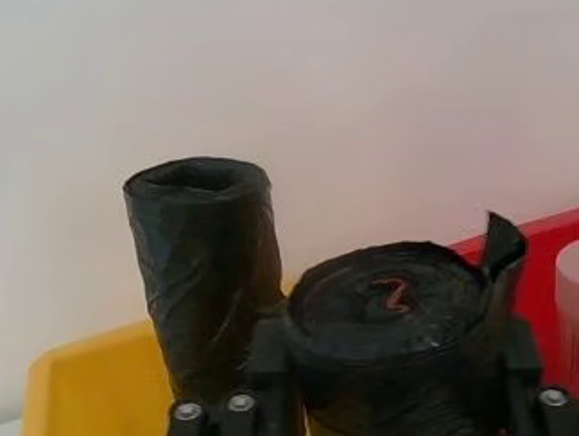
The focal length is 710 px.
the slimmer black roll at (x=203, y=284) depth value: 9 in
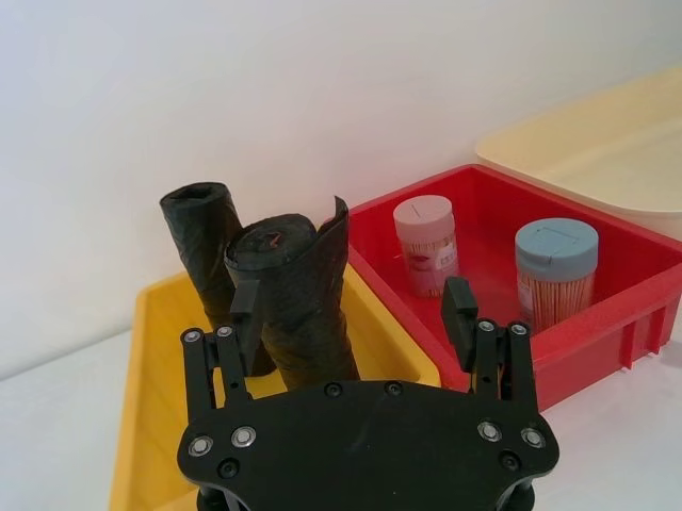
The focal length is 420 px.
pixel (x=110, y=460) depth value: 13 in
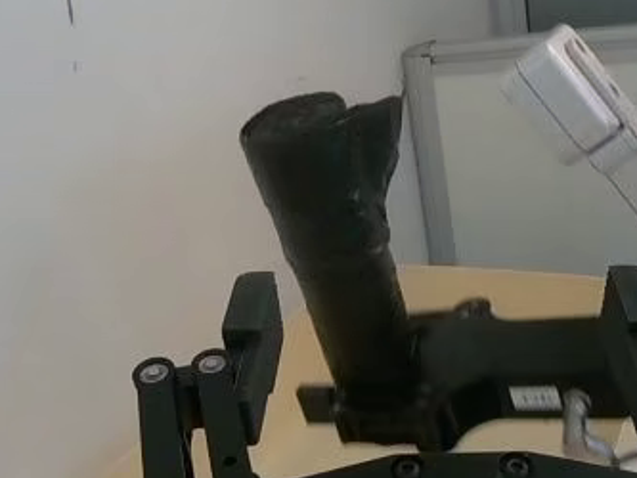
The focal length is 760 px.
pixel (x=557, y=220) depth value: 28 in
